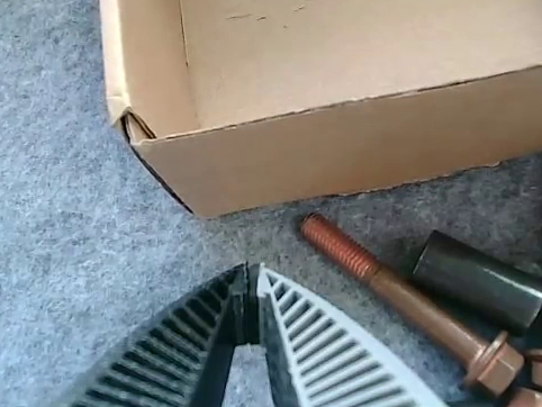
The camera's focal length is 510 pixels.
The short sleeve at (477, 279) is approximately 1.5 centimeters in width.
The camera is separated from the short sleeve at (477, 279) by 13.7 centimeters.
